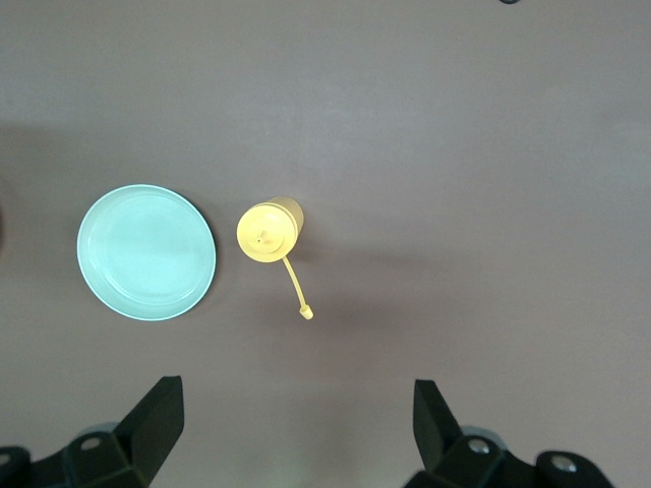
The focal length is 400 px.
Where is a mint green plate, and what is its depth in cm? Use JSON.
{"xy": [145, 243], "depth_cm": 57.3}
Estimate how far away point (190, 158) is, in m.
0.563
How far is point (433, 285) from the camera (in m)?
0.592
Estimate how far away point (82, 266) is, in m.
0.560
